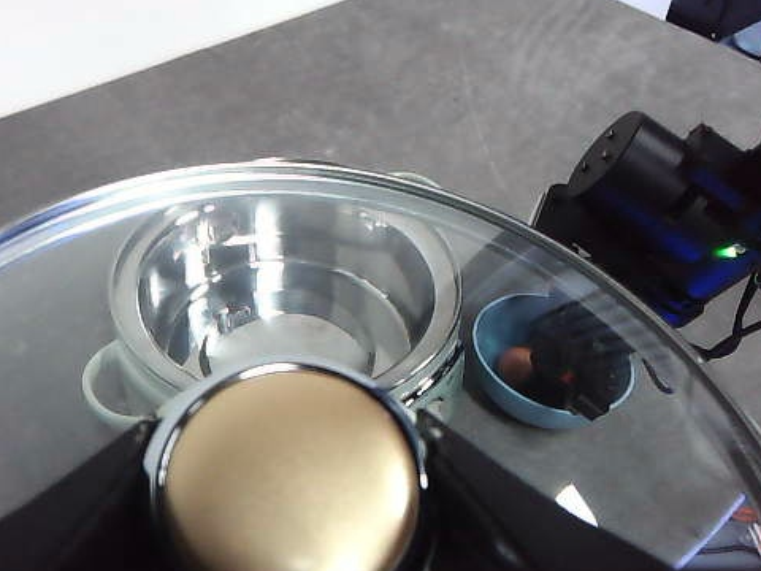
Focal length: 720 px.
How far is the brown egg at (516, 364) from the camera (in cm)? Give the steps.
Physical span ≈ 2.9 cm
Endpoints: (502, 379), (530, 351)
Span in pixels = √((530 - 502)² + (379 - 351)²) = 40 px
Depth = focal length · physical span / span in pixels = 720 · 2.9 / 40 = 52.2 cm
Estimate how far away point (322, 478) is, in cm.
9.8
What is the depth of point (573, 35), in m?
0.953
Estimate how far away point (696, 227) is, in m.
0.392
